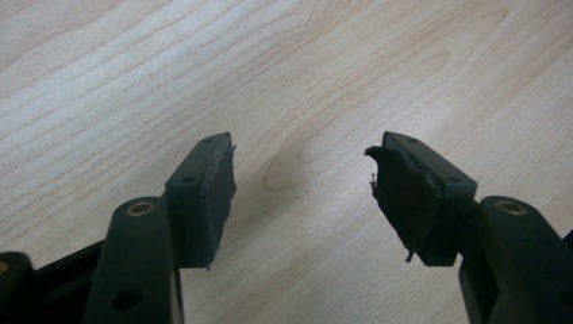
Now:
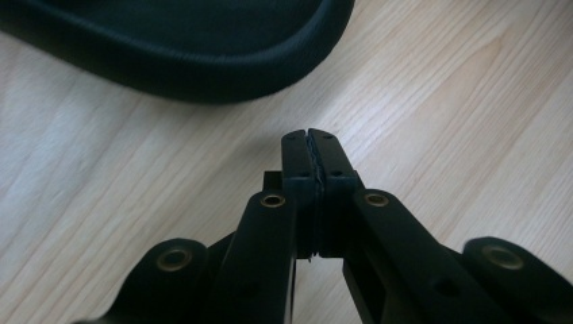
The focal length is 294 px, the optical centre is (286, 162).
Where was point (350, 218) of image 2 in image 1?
on the gripper
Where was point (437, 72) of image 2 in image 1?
out of view
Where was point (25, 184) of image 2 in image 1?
out of view
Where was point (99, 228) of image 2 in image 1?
out of view
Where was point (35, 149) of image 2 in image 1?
out of view
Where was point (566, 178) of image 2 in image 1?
out of view
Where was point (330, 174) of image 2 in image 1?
on the gripper
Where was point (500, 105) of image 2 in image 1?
out of view
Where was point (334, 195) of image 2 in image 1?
on the gripper
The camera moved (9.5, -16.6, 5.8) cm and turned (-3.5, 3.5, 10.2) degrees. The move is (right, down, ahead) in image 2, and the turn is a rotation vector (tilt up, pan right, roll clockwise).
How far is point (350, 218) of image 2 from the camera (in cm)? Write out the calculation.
In image 1: it moves with the camera, so can't triangulate
Depth ≈ 7.8 cm
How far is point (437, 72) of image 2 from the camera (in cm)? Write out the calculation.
In image 1: out of view, so can't triangulate
Depth ≈ 13.0 cm
